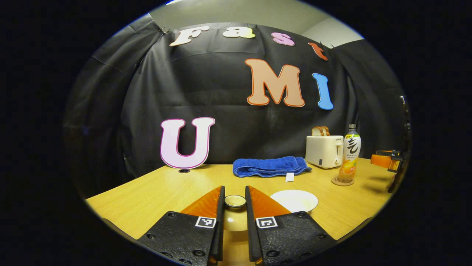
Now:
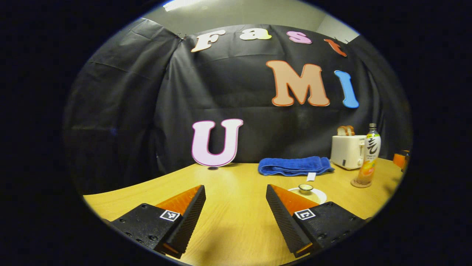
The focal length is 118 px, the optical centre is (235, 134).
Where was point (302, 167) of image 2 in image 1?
[279, 167]
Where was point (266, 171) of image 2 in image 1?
[242, 173]
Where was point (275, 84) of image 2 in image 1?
[252, 83]
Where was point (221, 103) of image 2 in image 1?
[193, 100]
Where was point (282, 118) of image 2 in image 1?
[256, 117]
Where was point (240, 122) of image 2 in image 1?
[212, 120]
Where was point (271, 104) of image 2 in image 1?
[246, 103]
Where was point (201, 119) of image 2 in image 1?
[171, 117]
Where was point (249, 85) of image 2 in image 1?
[223, 83]
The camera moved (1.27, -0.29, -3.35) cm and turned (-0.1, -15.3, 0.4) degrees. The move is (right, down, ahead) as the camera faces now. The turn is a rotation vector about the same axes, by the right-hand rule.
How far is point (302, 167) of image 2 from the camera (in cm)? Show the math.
Match in image 1: (279, 167)
Lens distortion: too large to triangulate
Estimated depth ≈ 41.3 cm
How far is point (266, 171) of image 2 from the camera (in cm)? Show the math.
Match in image 1: (242, 173)
Lens distortion: too large to triangulate
Estimated depth ≈ 44.3 cm
